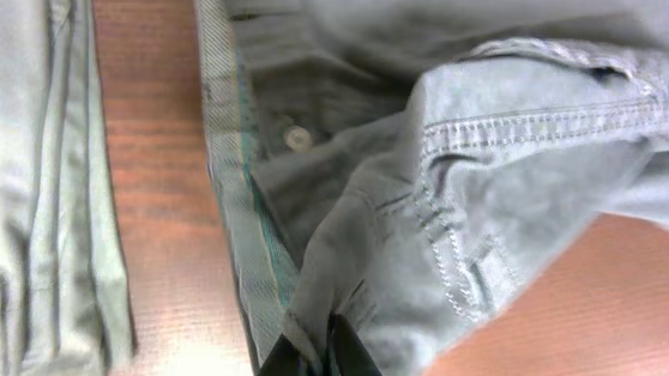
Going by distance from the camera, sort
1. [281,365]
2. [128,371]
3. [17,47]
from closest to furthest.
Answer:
[281,365] → [17,47] → [128,371]

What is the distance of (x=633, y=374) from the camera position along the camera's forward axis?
30.3 centimetres

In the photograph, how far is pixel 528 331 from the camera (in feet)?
0.919

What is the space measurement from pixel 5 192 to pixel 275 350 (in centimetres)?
18.8

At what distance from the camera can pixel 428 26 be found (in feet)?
0.849

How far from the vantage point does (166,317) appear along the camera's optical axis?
0.217 meters

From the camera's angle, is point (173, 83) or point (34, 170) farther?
point (173, 83)

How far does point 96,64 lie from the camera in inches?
8.41

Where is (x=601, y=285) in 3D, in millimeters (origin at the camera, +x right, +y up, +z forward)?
(203, -75, 301)

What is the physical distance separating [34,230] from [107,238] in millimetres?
34

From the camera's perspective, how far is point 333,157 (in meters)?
0.228

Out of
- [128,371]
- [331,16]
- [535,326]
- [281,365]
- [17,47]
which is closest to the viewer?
[281,365]

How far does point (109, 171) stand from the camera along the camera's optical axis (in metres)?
0.214

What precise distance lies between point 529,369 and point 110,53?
34.4cm

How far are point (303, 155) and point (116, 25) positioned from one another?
131 millimetres

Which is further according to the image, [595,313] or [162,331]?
[595,313]

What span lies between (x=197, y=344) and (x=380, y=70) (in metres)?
0.201

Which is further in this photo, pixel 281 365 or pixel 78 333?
pixel 78 333

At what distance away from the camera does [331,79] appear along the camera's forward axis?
24.4cm

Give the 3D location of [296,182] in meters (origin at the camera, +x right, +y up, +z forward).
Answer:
(-0.022, 0.003, 0.222)

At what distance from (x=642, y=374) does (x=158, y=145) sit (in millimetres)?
390

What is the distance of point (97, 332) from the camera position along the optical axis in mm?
196

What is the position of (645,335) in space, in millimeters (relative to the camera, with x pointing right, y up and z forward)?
(243, -116, 309)
